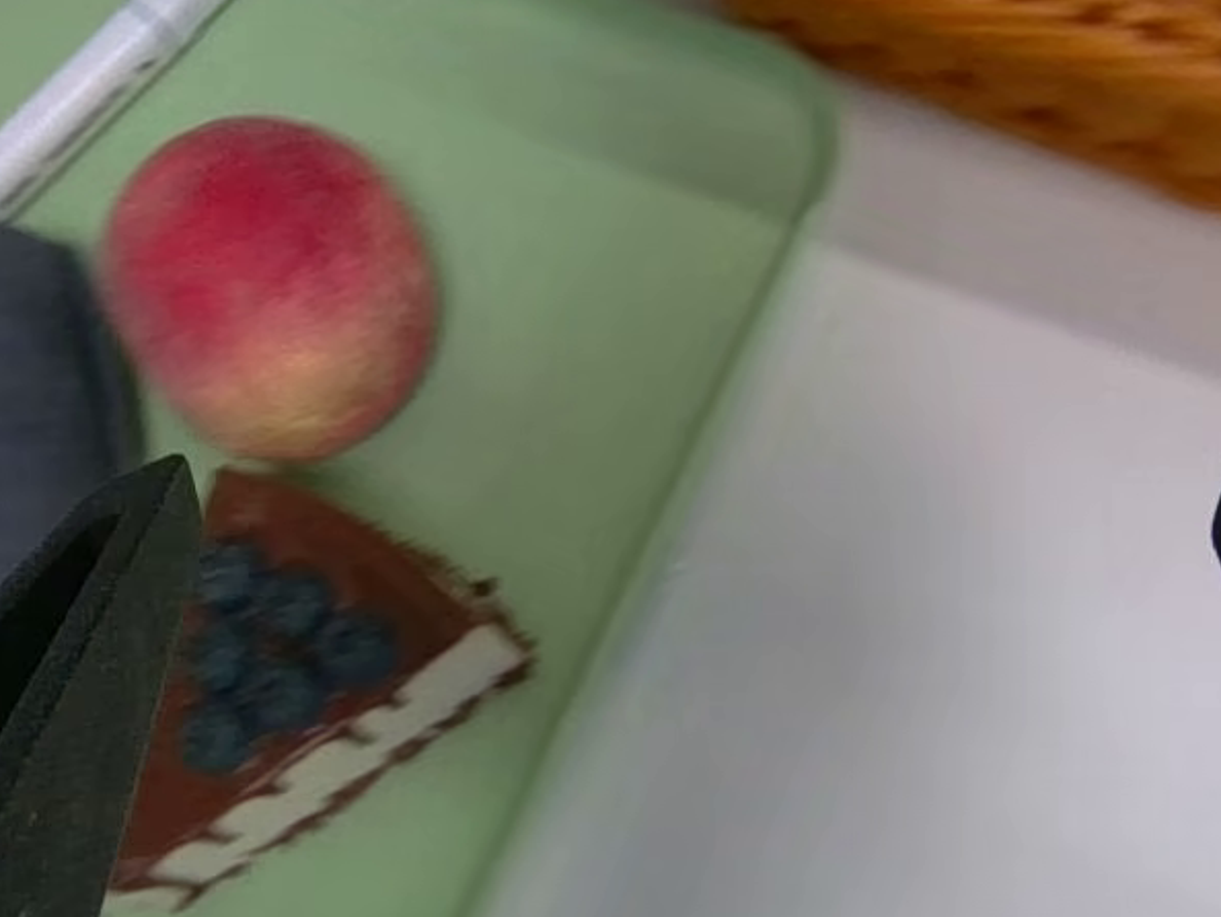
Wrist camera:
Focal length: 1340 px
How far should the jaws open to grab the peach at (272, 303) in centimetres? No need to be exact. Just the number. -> 7
